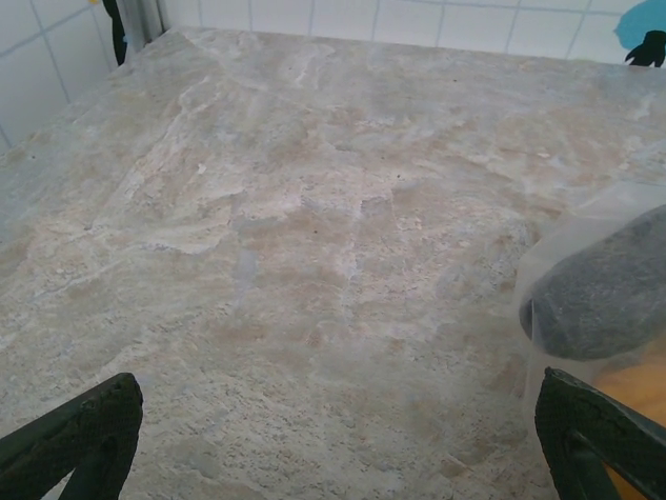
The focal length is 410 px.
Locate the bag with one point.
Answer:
(588, 315)

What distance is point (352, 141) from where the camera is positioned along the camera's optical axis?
11.31 inches

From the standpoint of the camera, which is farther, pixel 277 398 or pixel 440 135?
pixel 440 135

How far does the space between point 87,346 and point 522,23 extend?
51.3 cm

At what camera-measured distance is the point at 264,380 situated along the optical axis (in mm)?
156

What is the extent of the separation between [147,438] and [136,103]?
265 mm

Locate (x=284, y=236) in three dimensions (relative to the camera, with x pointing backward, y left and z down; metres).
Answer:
(-0.215, 0.025, -0.007)

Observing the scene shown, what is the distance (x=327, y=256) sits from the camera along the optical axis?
0.20 meters

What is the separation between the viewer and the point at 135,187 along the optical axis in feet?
0.79

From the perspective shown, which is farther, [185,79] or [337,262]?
[185,79]

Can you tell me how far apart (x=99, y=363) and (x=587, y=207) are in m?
0.27

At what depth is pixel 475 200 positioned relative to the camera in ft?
0.80

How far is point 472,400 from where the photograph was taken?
0.504 ft

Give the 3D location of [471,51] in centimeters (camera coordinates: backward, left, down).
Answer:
(-43.8, -14.8, -21.2)

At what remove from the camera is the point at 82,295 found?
0.594 ft

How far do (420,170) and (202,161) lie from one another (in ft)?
0.46

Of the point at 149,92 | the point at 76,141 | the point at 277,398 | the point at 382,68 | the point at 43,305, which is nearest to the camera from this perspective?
the point at 277,398

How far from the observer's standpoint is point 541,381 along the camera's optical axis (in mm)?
160
